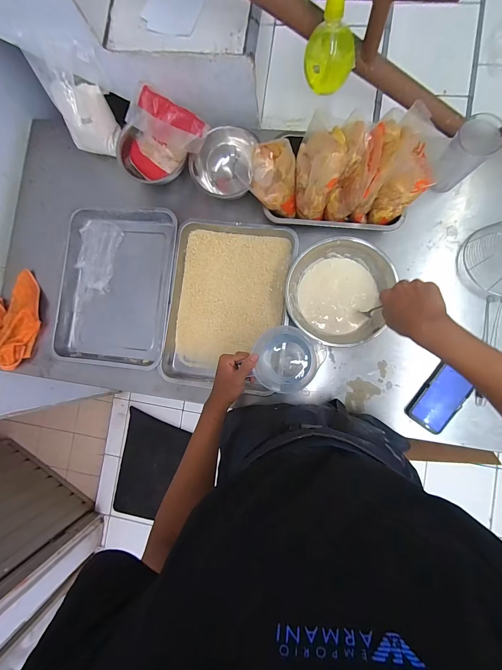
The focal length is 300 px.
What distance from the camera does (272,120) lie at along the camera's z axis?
0.783m

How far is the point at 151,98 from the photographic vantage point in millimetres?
636

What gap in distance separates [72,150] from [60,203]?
148mm

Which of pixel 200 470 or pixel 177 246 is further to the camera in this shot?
pixel 177 246

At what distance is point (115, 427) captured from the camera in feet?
5.322

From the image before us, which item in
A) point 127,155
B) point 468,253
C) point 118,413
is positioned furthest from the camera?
point 118,413

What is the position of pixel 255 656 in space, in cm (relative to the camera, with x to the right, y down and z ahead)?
(0.4, 33.5, 31.3)

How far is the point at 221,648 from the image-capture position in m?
0.313

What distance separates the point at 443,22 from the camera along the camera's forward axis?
3.007 feet

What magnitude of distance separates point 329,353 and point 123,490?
1500 mm

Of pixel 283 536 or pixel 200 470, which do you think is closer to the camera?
pixel 283 536

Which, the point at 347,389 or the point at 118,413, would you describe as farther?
the point at 118,413

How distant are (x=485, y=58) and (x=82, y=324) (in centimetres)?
163.3

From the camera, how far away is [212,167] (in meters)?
0.735

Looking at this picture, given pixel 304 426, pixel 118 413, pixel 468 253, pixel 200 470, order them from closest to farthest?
1. pixel 304 426
2. pixel 200 470
3. pixel 468 253
4. pixel 118 413

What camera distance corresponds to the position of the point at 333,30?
524 millimetres

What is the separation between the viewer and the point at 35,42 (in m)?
0.605

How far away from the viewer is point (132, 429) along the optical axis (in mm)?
1637

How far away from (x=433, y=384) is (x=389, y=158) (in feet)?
1.569

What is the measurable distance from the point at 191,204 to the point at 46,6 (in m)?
0.425

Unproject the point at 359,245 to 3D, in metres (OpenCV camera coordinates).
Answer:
(0.242, -0.198, 0.671)

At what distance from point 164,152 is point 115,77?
0.543ft

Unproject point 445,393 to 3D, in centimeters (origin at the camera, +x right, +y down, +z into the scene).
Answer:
(42.1, 12.7, 65.2)
